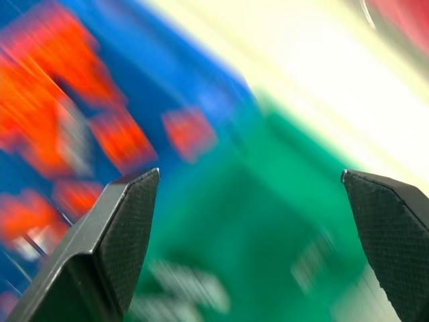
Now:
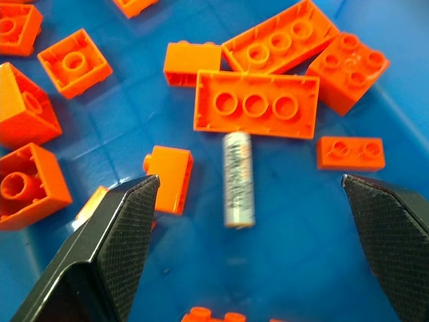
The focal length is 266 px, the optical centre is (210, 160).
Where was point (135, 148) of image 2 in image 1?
out of view
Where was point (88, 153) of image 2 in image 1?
out of view
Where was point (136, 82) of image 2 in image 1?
out of view
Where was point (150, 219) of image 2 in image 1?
on the gripper
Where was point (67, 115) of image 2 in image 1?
out of view
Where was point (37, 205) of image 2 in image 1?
out of view
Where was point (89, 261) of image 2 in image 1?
on the gripper
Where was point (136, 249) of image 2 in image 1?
on the gripper
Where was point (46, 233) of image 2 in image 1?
out of view
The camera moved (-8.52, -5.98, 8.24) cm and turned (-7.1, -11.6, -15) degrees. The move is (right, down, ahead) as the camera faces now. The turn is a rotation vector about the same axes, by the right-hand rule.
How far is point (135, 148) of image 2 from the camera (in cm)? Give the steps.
In image 1: out of view, so can't triangulate
Estimated depth: about 14.4 cm
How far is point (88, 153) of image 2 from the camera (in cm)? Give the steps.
In image 1: out of view, so can't triangulate
Estimated depth: about 14.3 cm
